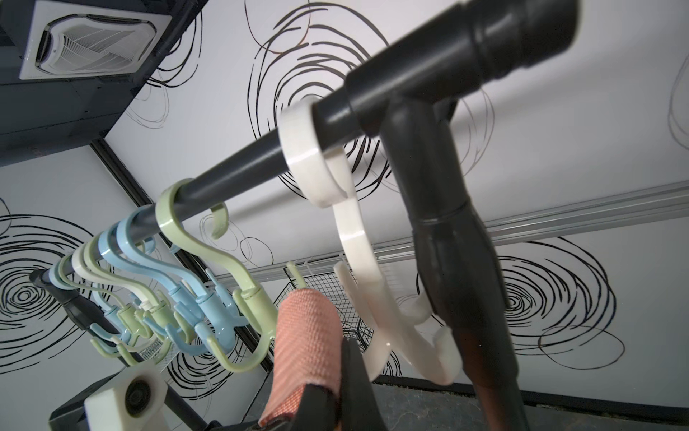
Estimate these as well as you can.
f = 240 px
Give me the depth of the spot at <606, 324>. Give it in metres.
The depth is 0.429 metres.
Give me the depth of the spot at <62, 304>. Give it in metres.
The depth is 0.379 metres.
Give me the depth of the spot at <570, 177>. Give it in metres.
The depth is 0.348 metres.
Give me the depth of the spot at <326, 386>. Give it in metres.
The depth is 0.070 metres.
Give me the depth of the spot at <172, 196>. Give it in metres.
The depth is 0.141 metres.
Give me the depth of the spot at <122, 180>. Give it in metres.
The depth is 0.735 metres.
